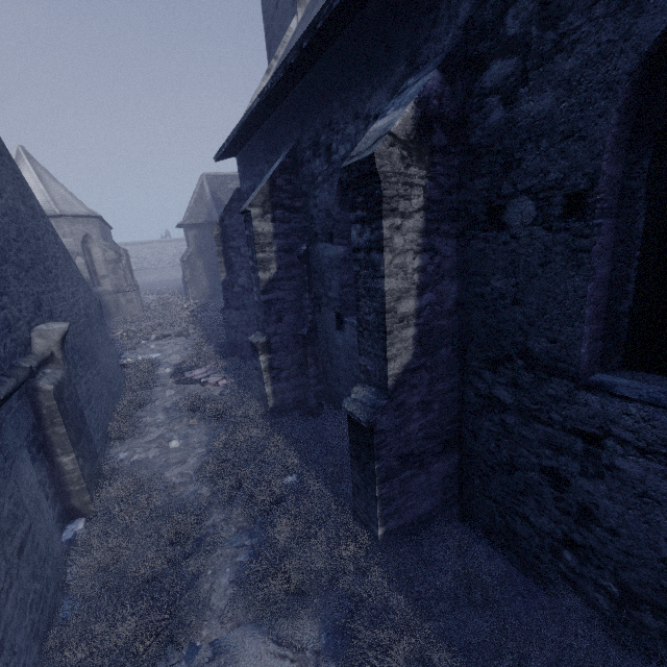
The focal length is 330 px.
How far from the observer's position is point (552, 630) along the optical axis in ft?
11.1

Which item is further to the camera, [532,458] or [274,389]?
[274,389]

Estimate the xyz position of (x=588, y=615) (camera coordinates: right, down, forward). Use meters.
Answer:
(2.57, 2.84, 3.36)

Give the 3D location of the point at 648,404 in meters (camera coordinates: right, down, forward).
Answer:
(2.52, 0.57, 2.66)

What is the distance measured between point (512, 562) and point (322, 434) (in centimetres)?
387

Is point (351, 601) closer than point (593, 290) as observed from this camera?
No

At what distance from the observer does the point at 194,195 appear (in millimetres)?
31250

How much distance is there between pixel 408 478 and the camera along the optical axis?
4289 mm

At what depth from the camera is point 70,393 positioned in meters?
5.76

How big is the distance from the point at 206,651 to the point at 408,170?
5590 mm

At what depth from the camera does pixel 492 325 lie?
3.77 m

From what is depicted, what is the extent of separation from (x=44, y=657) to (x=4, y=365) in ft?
11.3

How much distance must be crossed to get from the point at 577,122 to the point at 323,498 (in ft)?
17.9

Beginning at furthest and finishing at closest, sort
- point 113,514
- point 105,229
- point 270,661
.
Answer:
point 105,229
point 113,514
point 270,661

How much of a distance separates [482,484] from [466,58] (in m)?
4.93

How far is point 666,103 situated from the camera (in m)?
2.47

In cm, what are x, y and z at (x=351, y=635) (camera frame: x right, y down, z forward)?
(19, 322, 356)

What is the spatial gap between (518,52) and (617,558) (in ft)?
15.4

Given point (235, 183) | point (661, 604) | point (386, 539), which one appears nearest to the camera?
point (661, 604)

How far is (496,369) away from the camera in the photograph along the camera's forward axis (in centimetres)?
384

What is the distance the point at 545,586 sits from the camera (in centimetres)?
366

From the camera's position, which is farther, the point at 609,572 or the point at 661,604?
the point at 609,572

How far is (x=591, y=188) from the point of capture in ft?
8.84
